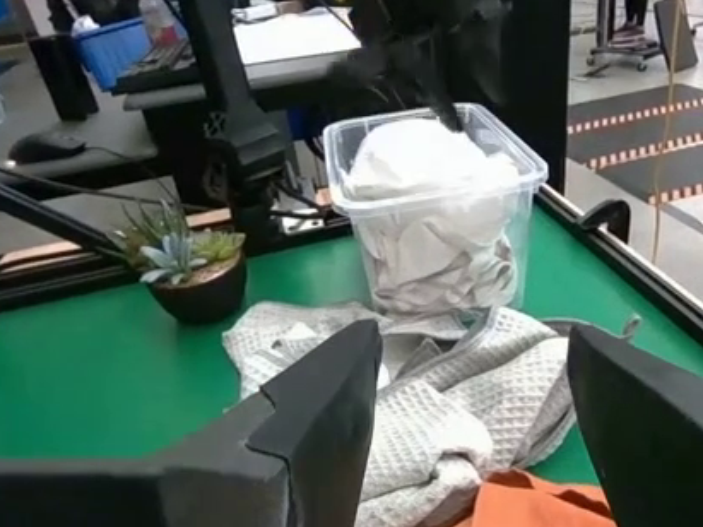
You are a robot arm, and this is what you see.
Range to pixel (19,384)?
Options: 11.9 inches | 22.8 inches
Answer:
22.8 inches
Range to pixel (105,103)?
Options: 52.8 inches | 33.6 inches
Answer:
52.8 inches
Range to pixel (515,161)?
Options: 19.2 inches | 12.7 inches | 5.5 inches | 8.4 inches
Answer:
19.2 inches
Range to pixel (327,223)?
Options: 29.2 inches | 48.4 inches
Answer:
29.2 inches
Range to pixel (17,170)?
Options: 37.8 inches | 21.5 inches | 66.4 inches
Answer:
37.8 inches
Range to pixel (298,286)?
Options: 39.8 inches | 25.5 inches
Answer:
25.5 inches
